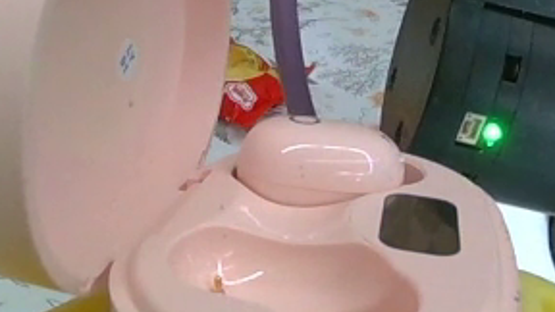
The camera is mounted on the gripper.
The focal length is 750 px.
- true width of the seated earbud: 0.4 inches
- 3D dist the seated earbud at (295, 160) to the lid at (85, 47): 1.1 inches
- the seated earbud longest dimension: 0.8 inches
